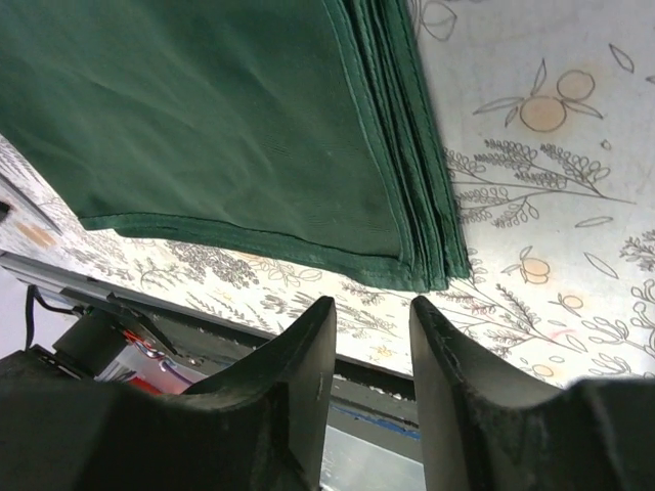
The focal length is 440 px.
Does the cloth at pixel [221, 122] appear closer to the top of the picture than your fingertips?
yes

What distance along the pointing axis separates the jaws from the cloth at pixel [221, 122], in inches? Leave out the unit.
2.7

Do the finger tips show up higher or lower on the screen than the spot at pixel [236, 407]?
higher

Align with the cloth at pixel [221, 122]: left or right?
left

